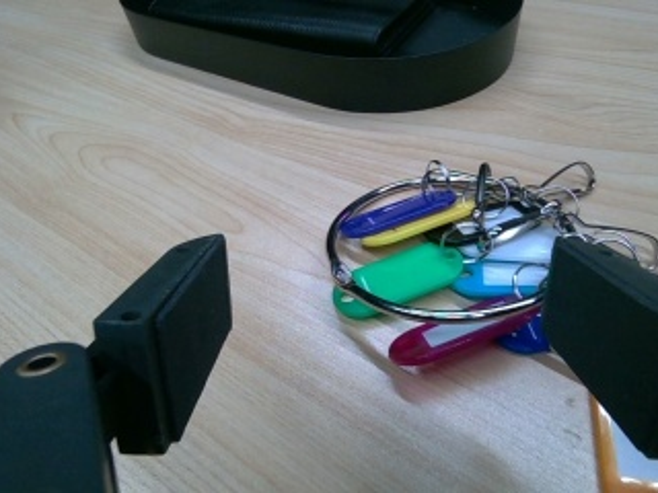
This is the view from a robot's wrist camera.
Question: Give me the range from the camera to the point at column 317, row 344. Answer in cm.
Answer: 14.9

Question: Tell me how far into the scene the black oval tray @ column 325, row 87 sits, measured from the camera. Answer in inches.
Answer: 9.4

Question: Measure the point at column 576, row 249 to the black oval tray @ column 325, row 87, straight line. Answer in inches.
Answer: 7.2

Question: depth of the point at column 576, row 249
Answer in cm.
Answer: 8.4

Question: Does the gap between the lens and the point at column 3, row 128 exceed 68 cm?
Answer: No

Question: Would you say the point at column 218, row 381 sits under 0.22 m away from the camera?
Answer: Yes

